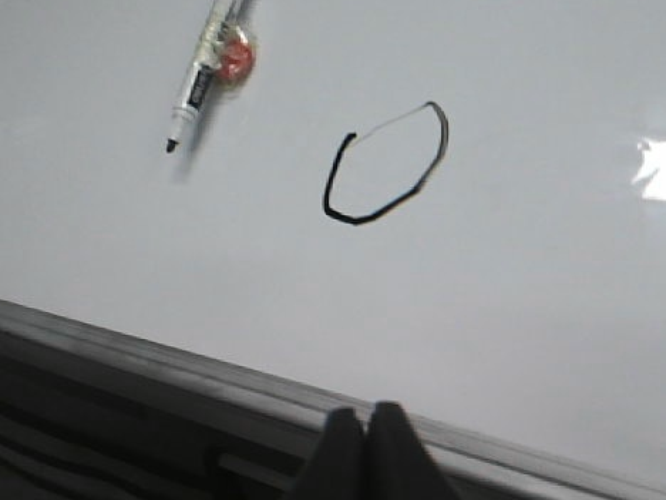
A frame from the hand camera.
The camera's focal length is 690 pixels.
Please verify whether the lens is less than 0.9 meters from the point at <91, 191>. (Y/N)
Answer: Y.
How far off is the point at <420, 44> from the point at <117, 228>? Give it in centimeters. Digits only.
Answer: 21.6
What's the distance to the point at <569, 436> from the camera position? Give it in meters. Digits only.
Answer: 0.276
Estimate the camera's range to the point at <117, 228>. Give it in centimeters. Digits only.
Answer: 44.5
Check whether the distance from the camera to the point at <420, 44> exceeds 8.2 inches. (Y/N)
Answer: Y.
